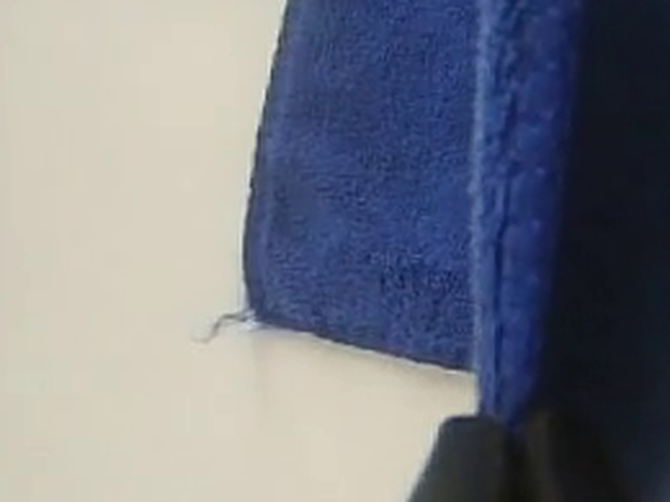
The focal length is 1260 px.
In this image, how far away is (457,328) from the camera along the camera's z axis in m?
0.26

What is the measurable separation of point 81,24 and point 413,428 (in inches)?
5.57

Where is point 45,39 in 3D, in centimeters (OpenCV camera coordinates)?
(-7.6, -5.6, 34.6)

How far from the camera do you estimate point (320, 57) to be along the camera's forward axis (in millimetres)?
282

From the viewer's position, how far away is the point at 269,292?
0.954ft

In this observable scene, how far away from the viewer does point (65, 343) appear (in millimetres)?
334

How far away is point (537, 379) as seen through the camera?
0.12 metres

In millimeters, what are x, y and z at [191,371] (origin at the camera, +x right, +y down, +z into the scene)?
(-34, 29, 313)

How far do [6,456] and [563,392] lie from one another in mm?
247

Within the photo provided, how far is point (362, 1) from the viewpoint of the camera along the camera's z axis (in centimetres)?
27.8

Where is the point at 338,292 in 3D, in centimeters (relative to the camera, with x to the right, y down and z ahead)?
(0.1, 0.9, 27.9)

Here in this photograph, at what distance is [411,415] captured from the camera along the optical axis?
28.0cm

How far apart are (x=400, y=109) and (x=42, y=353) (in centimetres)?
12.3

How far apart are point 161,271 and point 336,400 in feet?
0.19

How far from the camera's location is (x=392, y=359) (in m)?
0.28

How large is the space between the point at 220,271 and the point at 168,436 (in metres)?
0.04

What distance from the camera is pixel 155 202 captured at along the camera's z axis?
0.32 meters

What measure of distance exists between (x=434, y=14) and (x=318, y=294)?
0.07m
